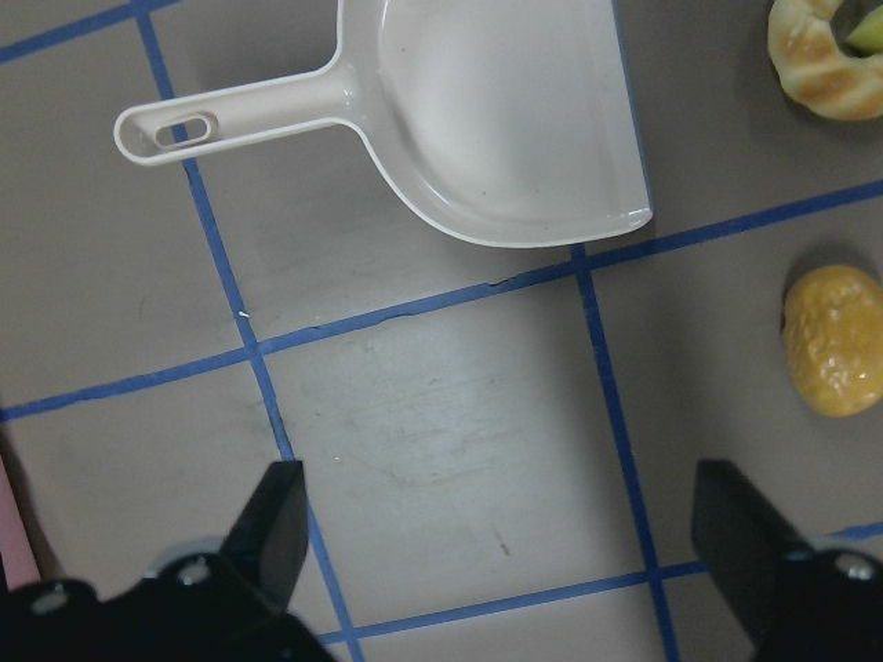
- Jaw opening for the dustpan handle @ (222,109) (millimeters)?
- I'd estimate 30 mm.
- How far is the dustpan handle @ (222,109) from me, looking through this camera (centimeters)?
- Approximately 35.2 cm.
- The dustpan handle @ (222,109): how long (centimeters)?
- Approximately 13.0 cm.
